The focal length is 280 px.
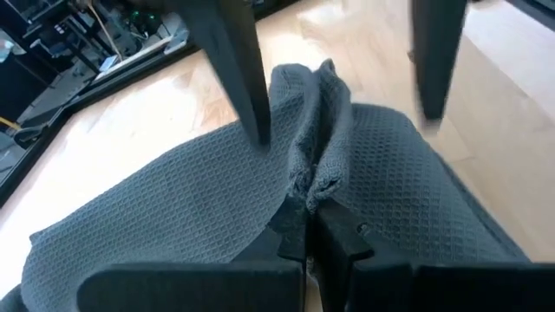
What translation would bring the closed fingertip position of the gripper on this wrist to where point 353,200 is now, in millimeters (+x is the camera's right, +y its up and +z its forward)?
(26, -1, 27)

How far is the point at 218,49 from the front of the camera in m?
0.112

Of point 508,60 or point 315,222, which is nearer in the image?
point 315,222

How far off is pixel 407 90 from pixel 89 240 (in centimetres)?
26.2

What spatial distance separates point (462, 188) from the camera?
0.520ft

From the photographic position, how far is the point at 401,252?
0.201 ft

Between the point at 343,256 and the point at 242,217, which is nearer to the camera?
the point at 343,256

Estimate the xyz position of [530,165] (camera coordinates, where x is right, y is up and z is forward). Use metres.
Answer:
(0.145, -0.003, 0.161)

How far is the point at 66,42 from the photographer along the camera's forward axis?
163.04 inches

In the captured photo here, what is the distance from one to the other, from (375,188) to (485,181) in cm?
8.2

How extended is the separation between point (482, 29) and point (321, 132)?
0.216 meters

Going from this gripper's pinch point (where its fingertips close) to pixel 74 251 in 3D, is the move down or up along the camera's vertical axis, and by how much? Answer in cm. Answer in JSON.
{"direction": "down", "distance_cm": 4.1}

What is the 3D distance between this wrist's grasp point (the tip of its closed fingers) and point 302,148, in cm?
3.2

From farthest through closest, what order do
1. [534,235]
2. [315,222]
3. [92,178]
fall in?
[92,178], [534,235], [315,222]

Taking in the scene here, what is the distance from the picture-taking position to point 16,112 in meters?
4.568

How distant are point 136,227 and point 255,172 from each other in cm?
8.2

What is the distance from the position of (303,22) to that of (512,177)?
1.133 ft

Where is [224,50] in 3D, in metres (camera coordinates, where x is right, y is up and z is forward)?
(-0.022, 0.044, 0.112)

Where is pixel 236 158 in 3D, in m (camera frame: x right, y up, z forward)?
(-0.027, 0.001, 0.174)

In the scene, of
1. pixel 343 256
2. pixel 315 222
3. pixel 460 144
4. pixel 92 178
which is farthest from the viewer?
pixel 92 178

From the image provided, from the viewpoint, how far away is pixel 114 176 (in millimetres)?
369

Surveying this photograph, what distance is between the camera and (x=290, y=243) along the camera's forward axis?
66 millimetres

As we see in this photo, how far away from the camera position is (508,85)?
19.9 cm

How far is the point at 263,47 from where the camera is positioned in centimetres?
42.1

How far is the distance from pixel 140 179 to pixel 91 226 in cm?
4.4

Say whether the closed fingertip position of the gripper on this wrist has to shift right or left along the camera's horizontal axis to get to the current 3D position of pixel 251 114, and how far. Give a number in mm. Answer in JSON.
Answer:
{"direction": "left", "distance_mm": 22}
